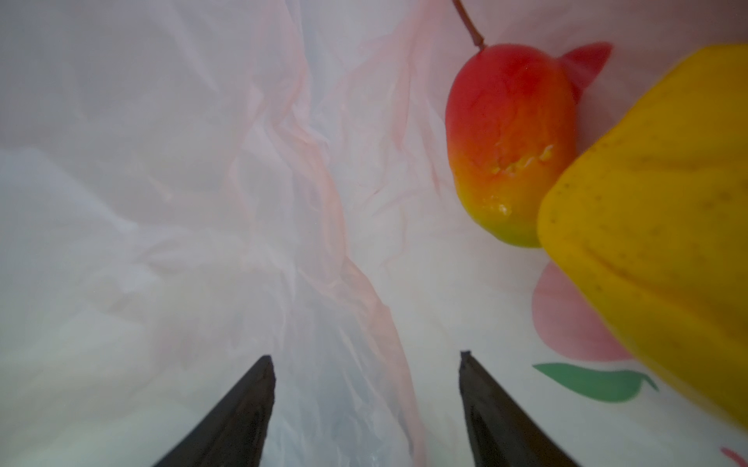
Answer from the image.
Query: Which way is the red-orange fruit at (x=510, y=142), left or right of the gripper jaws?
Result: right
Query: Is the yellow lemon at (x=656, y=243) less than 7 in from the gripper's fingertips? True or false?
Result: True
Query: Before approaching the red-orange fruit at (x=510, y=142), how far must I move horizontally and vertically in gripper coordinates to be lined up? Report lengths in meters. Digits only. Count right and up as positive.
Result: [0.05, 0.07]
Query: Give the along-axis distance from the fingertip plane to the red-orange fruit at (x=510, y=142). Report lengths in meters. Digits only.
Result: 0.03
